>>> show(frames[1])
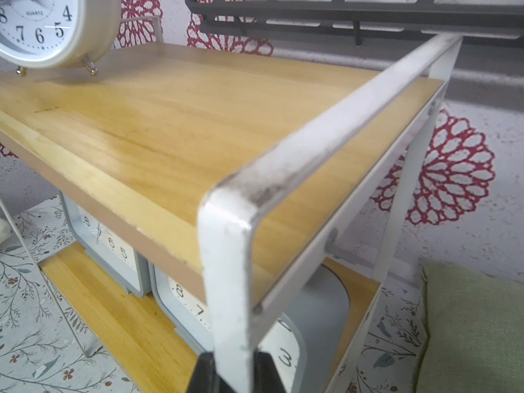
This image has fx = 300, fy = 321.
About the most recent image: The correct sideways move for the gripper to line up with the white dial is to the left.
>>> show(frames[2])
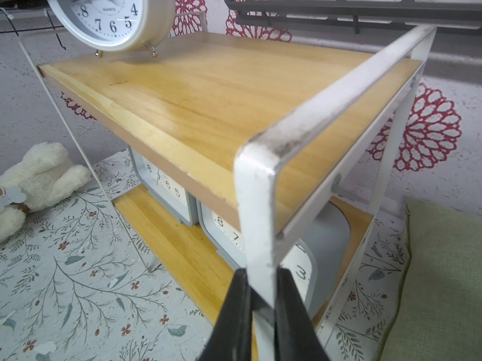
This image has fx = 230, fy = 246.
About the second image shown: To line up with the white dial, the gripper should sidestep left.
